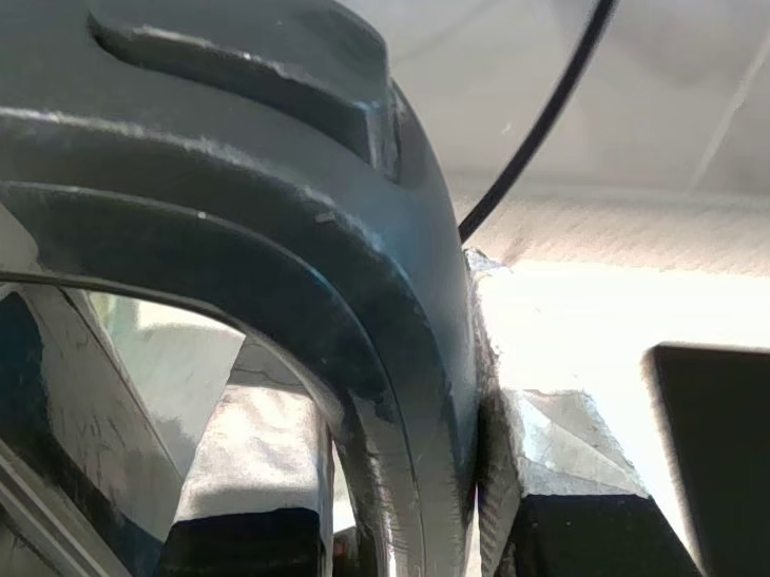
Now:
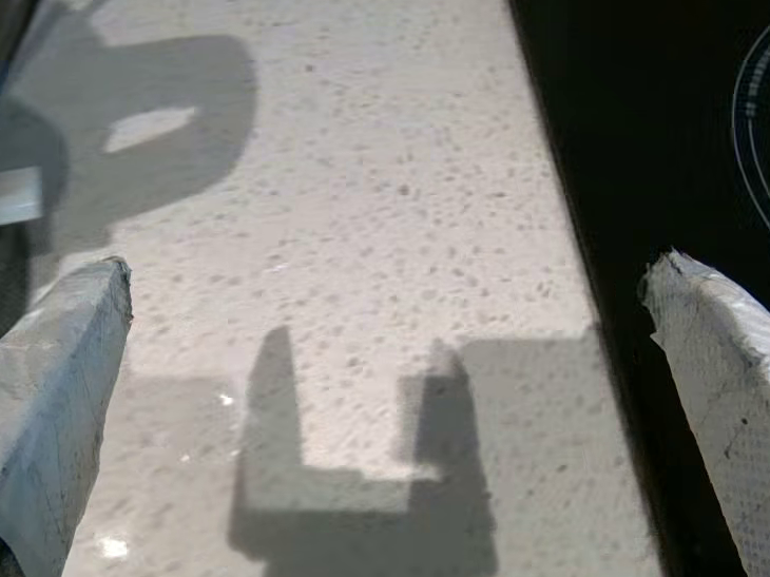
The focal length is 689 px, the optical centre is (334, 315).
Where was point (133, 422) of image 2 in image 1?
out of view
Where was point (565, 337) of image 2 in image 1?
out of view
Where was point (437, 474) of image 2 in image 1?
out of view
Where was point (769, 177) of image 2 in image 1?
out of view
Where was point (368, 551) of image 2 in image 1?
out of view
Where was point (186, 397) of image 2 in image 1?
out of view
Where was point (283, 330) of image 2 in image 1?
out of view
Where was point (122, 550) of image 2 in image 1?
out of view
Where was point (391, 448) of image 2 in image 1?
out of view
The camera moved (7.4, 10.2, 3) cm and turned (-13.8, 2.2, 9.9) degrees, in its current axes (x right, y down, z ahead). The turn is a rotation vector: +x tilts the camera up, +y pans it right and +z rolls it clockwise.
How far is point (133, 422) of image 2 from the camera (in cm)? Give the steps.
Match in image 1: out of view, so can't triangulate
Estimated depth ≈ 23.4 cm
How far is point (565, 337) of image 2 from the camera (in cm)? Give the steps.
Match in image 1: out of view, so can't triangulate
Estimated depth ≈ 23.7 cm
